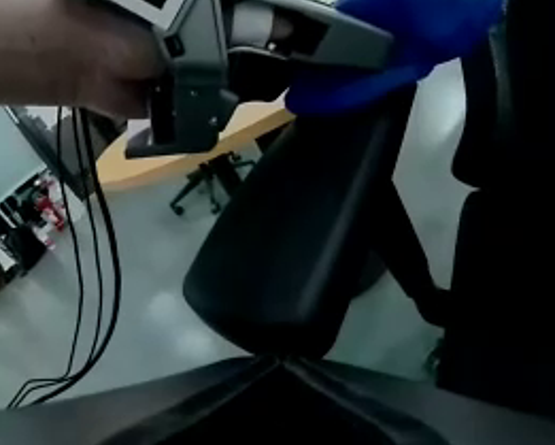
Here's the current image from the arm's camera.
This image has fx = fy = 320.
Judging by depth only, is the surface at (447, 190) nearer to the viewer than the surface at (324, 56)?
no
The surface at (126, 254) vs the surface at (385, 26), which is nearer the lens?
the surface at (385, 26)
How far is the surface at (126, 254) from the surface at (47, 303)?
2.6 feet
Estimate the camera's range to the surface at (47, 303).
6.9 feet
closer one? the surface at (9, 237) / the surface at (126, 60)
the surface at (126, 60)
